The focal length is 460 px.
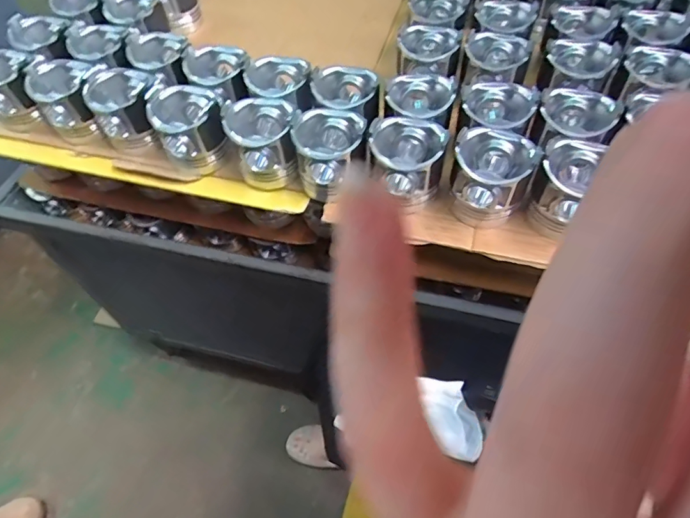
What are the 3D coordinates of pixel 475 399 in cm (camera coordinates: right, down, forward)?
(15.0, 16.1, 52.3)

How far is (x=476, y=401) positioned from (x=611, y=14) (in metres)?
0.512

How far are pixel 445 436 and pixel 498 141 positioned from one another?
1.136 ft

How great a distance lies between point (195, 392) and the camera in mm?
1252

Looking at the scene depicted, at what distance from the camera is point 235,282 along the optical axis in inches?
27.89

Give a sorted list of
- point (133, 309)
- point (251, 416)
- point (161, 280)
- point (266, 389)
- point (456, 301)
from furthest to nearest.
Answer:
point (266, 389), point (251, 416), point (133, 309), point (161, 280), point (456, 301)

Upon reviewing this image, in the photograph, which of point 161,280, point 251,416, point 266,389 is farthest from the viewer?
point 266,389

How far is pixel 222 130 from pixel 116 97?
188 mm

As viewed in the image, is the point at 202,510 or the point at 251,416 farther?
the point at 251,416

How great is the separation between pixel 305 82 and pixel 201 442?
1022 millimetres

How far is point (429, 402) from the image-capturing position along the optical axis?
55.6cm

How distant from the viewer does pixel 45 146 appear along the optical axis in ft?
2.047

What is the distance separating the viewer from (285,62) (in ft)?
1.913

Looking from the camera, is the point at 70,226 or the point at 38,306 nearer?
the point at 70,226

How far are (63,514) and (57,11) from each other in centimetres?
102.6

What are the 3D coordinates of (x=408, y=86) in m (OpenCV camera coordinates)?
(0.078, -0.212, 0.561)

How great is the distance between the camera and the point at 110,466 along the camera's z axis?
1.142 meters

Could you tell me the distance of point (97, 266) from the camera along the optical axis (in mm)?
824

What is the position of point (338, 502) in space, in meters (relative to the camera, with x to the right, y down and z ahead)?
(-0.015, 0.547, 1.027)

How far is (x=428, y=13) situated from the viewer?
682mm

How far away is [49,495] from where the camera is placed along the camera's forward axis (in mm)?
1123

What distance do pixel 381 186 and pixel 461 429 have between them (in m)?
0.299

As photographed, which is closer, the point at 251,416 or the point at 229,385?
the point at 251,416
